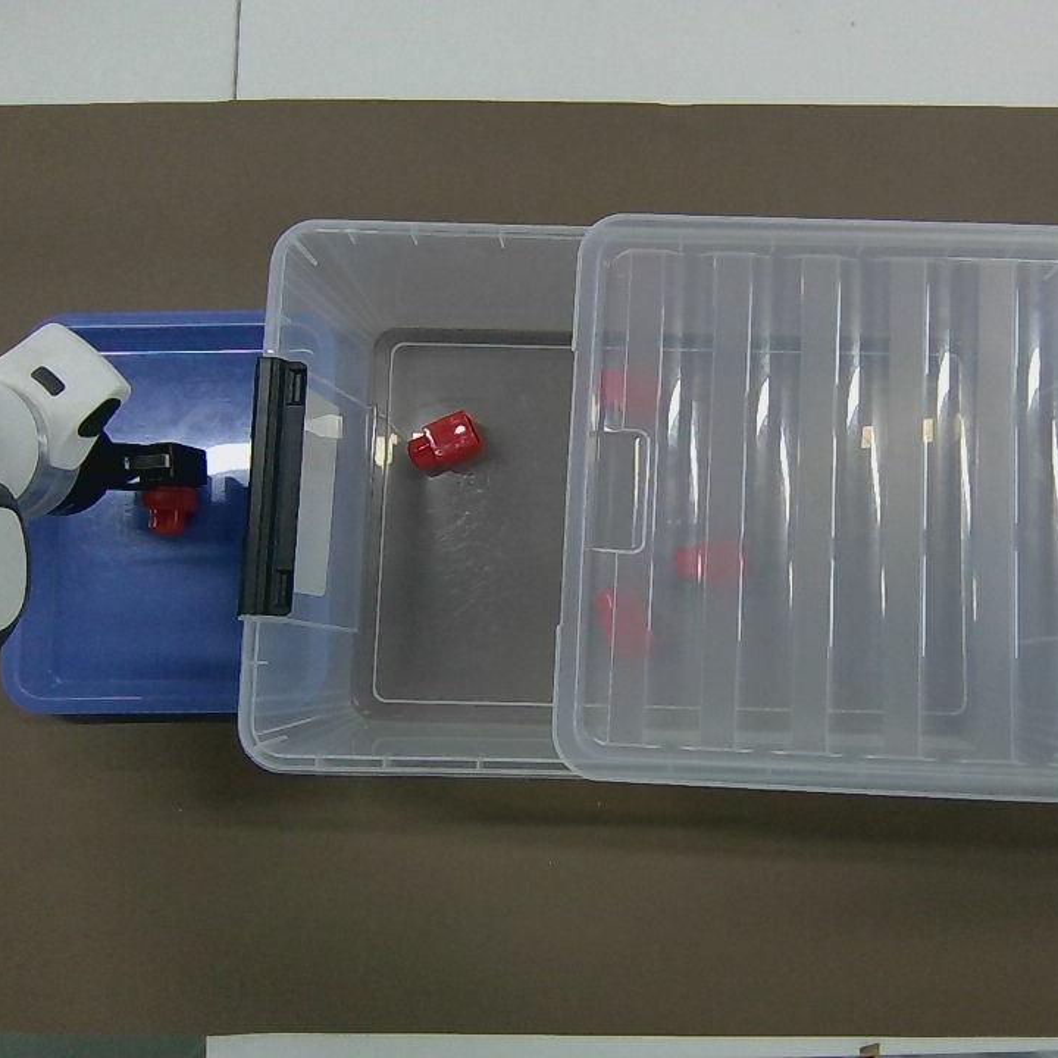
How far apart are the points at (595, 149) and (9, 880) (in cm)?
78.4
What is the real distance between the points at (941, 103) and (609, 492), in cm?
47.8
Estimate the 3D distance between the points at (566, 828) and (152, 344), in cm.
54.2
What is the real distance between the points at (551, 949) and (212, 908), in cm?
27.7
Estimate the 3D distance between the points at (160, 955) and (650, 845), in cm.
40.3
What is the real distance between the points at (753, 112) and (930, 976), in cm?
75.0
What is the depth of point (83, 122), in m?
0.902
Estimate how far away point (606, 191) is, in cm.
89.0
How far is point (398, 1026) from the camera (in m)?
0.813
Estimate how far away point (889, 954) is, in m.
0.816
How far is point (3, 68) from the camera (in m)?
0.916
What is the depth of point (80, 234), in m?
0.886
